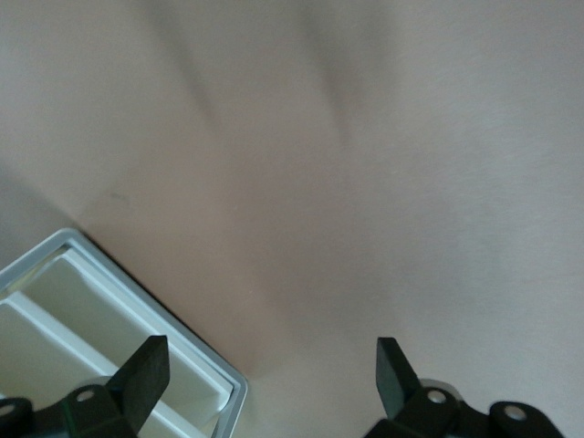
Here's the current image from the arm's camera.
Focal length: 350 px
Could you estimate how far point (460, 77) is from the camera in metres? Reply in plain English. It's 0.212 m away.
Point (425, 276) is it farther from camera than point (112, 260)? no
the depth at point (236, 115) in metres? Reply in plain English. That's 0.262 m.
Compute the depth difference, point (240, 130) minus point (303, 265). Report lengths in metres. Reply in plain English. Roughly -0.055 m.
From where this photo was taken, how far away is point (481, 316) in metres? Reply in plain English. It's roughly 0.301 m from the lens.
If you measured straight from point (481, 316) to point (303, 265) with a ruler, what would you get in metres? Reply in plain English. ~0.159 m
